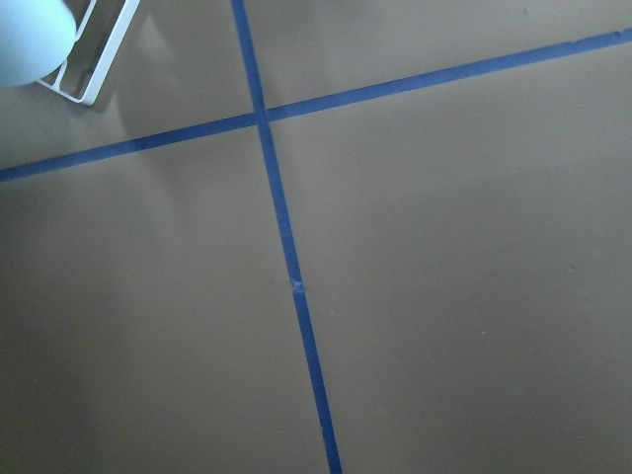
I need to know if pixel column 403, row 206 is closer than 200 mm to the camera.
No.

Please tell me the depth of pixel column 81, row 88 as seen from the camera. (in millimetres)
361 mm.

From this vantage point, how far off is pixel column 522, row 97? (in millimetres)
337 mm.

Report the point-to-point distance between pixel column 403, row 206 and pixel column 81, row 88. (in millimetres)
269 mm.

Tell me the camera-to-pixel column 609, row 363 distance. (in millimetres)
348 mm.

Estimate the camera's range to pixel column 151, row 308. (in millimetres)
375 mm.

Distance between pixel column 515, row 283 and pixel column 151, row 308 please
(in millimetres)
288 mm.

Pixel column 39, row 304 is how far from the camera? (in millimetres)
383 mm.

